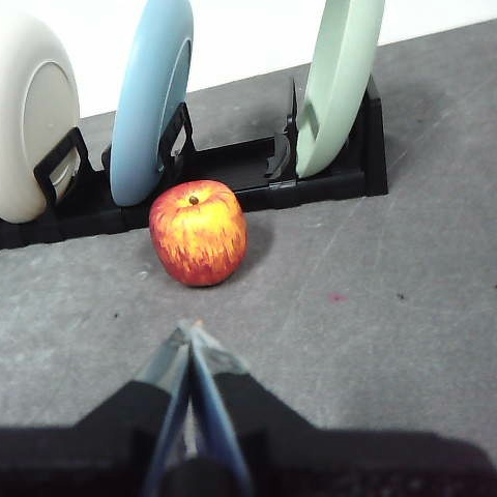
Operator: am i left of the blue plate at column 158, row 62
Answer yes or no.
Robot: No.
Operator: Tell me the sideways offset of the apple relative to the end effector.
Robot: Right by 0.5 cm.
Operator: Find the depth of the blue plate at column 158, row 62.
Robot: 34.8 cm.
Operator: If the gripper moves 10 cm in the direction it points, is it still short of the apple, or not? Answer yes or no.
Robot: Yes.
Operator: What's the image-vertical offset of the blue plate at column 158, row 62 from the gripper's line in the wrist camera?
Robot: Up by 7.4 cm.
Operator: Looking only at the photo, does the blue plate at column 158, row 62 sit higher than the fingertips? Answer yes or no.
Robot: Yes.
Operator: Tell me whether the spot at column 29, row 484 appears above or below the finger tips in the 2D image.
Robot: Below.
